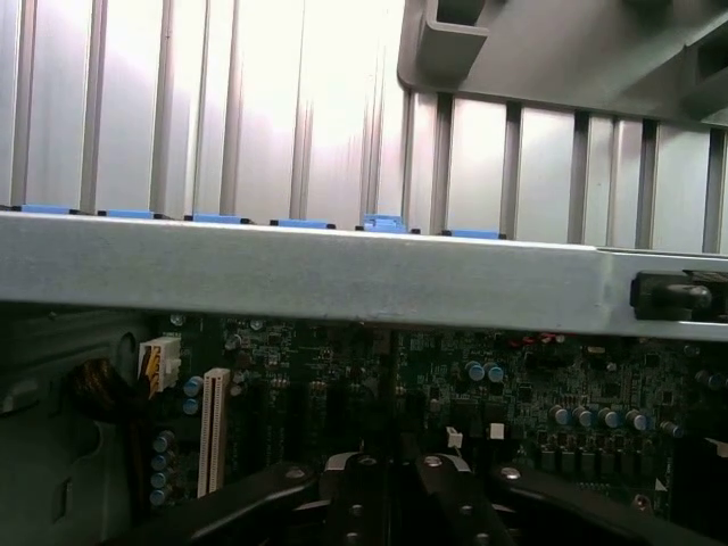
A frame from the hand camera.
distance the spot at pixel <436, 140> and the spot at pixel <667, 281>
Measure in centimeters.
Close to 18.6 cm.

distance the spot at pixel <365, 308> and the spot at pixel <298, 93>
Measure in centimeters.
Close to 20.3 cm.

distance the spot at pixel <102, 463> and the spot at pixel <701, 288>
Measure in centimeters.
Close to 23.1 cm.

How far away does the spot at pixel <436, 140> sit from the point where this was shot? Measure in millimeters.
Approximately 252 mm.

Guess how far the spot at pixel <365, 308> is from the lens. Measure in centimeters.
It's about 8.4 cm away.

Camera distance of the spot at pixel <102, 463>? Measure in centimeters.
It's roughly 20.1 cm from the lens.

